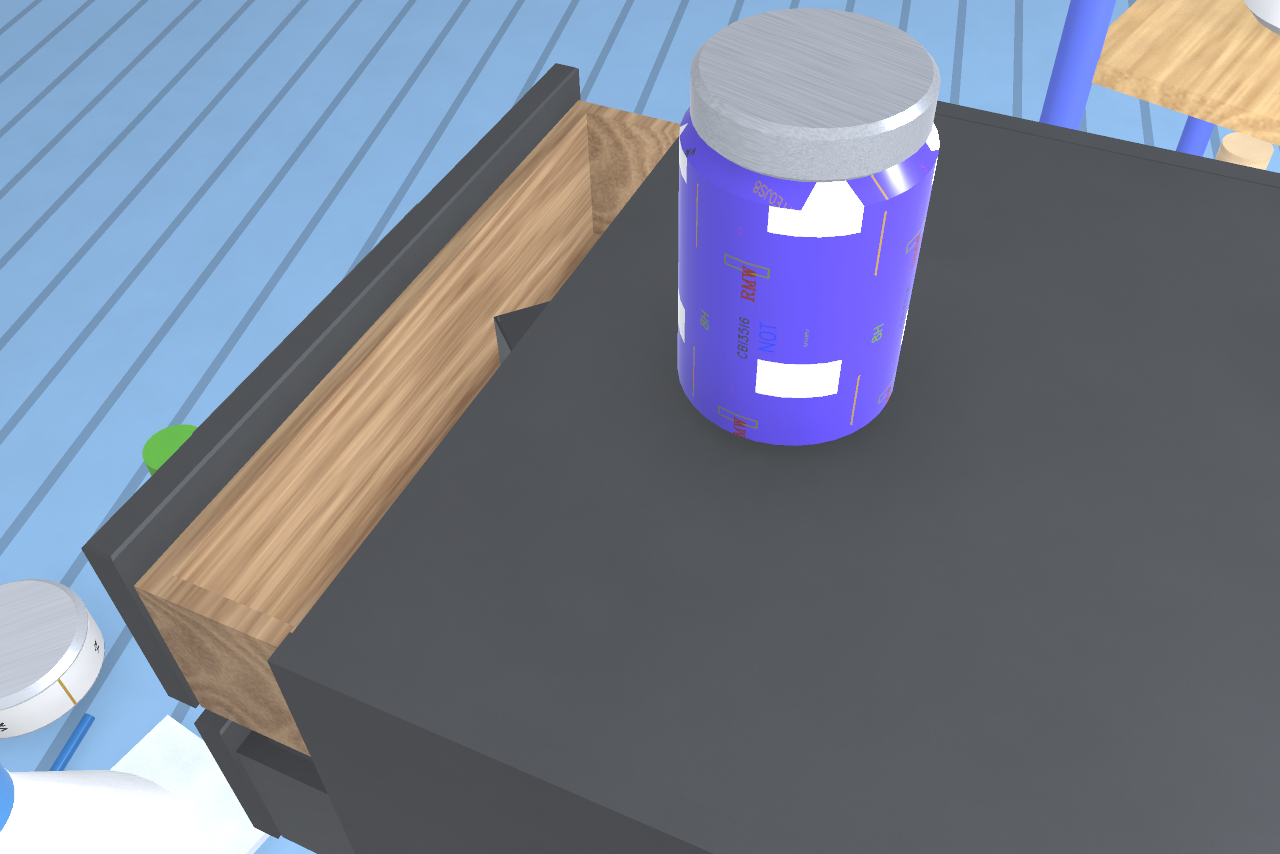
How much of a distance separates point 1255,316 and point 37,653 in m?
0.596

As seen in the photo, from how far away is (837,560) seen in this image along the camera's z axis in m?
0.324

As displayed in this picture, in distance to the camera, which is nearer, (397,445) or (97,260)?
(397,445)

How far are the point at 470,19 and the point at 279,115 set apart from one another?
0.230 meters

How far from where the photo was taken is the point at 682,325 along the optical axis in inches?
13.60

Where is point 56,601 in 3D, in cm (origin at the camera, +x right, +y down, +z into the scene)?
(-32.2, 9.6, 64.9)

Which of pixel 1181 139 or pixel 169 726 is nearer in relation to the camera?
pixel 169 726

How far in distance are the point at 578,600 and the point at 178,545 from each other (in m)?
0.137

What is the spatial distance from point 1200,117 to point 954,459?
10.65 inches

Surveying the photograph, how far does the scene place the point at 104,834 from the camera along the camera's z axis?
31.4cm

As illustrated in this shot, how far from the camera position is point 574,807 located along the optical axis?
11.16 inches

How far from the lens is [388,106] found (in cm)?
106.0

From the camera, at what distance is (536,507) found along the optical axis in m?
0.339

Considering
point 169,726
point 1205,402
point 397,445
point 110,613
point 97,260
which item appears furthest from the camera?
point 97,260

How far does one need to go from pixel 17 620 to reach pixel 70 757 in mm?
82

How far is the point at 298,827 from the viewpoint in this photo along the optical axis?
1.502 ft

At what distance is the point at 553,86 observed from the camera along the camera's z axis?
0.520 m

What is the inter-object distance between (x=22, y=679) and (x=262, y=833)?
155mm

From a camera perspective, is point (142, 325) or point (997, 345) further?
point (142, 325)

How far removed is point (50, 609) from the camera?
0.645 meters

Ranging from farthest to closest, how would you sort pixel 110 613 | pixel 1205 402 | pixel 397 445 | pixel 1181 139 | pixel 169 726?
pixel 1181 139 > pixel 110 613 > pixel 169 726 > pixel 397 445 > pixel 1205 402

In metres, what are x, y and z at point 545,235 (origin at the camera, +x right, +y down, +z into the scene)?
(-0.043, -0.087, 0.533)

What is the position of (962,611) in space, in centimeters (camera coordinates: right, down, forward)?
(8.5, 4.9, 31.2)
